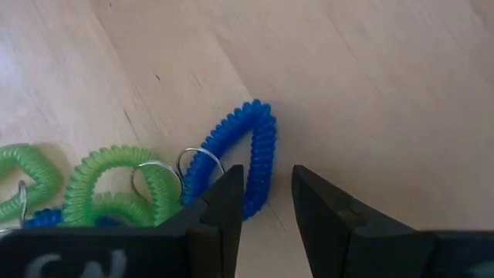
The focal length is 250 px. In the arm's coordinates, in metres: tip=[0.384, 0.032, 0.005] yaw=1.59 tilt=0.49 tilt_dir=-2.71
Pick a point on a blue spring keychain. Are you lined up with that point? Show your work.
Blue spring keychain: pixel (247, 158)
Where the gripper would land: (271, 182)
Offset right in the picture ≈ -0.012 m
Offset up in the picture ≈ 0.010 m
Picture right, in the arm's axes = (cos(yaw), sin(yaw)) = (cos(1.59), sin(1.59)) = (-0.019, 1.000)
Picture up, in the arm's axes = (-sin(yaw), cos(yaw)) = (-1.000, -0.019)
Move = offset right × picture right + offset up × picture up = -0.012 × (-0.019, 1.000) + 0.010 × (-1.000, -0.019) = (-0.010, -0.012) m
Goal = tip + move = (0.384, 0.032) + (-0.010, -0.012) = (0.374, 0.020) m
Length of the move = √((-0.010)² + (-0.012)²) = 0.016 m
Lined up (within 0.02 m)? 0.016 < 0.02, so yes
